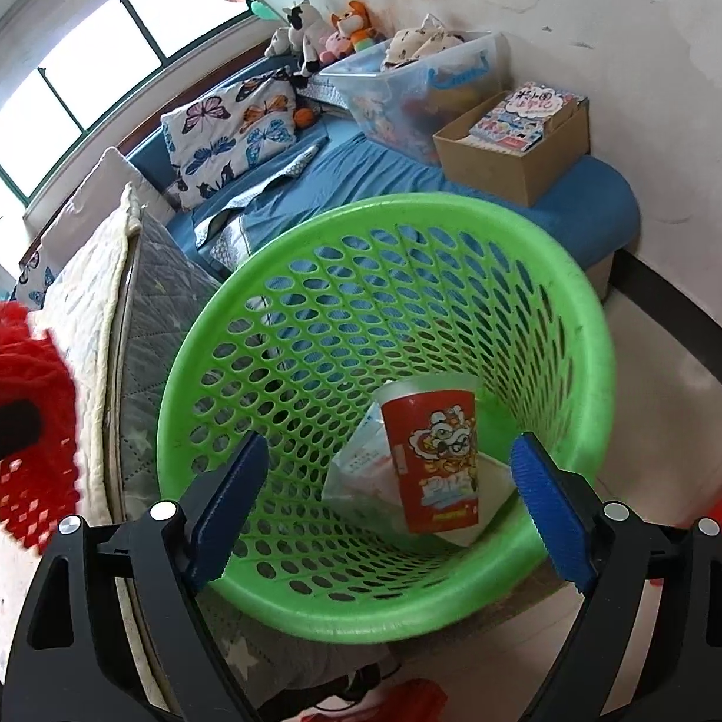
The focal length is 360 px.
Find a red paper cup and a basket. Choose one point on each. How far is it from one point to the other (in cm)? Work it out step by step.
Red paper cup: at (434, 460), depth ≈ 25.0 cm
Basket: at (592, 337), depth ≈ 13.8 cm
Offset across the image ≈ 10.3 cm
Depth offset = 25.0 − 13.8 = 11.2 cm
Distance = √(offset across the image² + depth offset²) = √(10.3² + 11.2²) = 15.2 cm
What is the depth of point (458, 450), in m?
0.252
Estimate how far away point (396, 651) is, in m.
0.272
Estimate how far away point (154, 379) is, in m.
0.263
